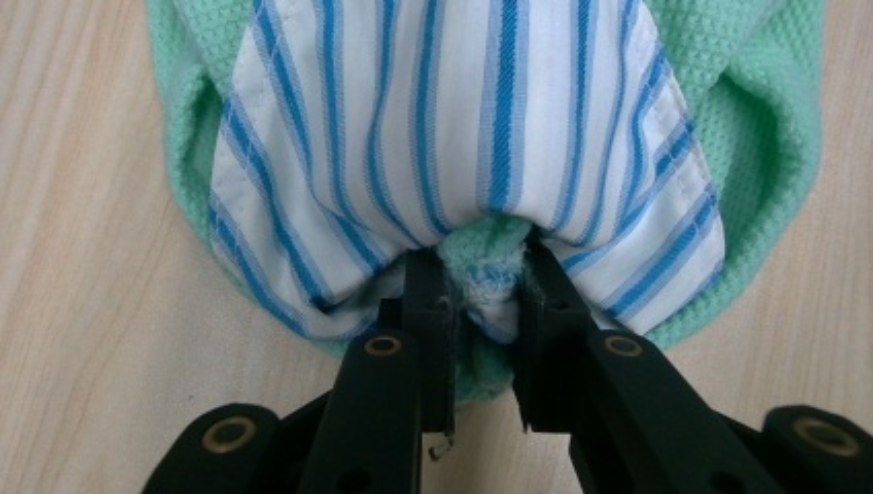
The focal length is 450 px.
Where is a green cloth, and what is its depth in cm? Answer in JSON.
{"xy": [744, 46], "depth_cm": 8.9}
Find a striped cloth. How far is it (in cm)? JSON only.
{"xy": [425, 116], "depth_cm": 7.3}
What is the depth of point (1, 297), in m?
0.113
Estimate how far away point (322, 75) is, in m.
0.082
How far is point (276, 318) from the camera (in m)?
0.105
